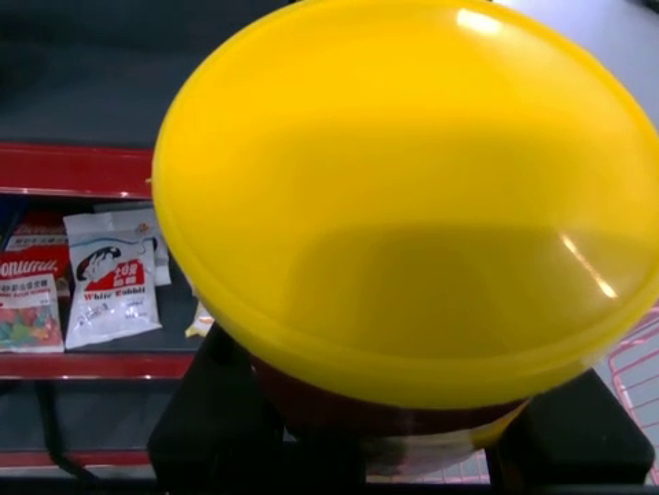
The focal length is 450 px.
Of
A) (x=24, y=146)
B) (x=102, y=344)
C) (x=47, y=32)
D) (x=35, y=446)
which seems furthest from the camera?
(x=35, y=446)

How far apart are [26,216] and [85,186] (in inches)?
21.37

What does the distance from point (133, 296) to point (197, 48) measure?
0.402 metres

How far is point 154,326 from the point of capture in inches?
27.38

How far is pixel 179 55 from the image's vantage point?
0.447m

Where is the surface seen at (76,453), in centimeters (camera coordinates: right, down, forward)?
(-53.4, 43.2, 95.7)

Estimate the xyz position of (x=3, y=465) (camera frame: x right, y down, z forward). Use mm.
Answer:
(-688, 459, 963)

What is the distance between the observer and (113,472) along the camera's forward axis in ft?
3.188

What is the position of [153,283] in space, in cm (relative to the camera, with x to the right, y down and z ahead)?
(-27.8, 5.8, 71.4)

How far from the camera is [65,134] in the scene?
35.6cm

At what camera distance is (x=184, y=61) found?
44.0cm

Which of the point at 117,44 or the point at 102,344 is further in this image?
the point at 102,344

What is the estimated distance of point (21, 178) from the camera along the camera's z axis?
359mm

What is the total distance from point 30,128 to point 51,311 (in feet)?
1.372

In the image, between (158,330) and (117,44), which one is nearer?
(117,44)

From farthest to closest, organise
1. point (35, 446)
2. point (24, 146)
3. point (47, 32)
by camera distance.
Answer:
point (35, 446), point (47, 32), point (24, 146)

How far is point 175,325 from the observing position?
2.316ft

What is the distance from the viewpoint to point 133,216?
0.753 meters

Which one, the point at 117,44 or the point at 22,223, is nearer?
the point at 117,44

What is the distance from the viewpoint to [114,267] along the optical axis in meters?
0.710

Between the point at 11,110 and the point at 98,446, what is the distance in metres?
0.832

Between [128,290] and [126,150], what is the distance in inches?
15.90
